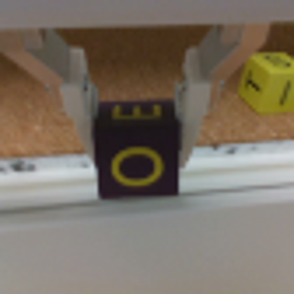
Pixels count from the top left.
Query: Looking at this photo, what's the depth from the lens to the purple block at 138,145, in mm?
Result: The purple block at 138,145 sits about 160 mm away.
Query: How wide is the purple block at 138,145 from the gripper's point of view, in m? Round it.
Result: I'd put it at 0.04 m.
